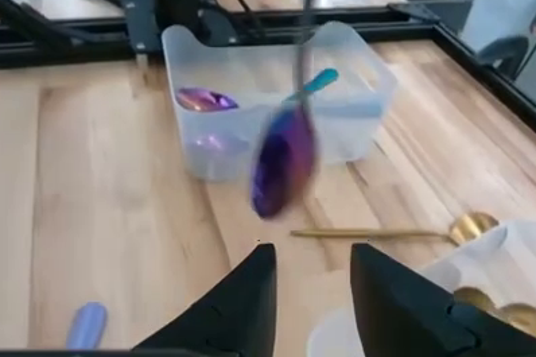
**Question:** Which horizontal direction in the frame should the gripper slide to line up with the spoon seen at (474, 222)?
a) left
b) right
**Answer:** b) right

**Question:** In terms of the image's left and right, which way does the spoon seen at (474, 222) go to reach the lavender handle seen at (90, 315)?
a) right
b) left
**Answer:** b) left

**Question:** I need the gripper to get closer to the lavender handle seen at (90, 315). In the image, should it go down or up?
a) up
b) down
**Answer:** b) down

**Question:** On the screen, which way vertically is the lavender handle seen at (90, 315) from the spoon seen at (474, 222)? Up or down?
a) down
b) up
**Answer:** a) down

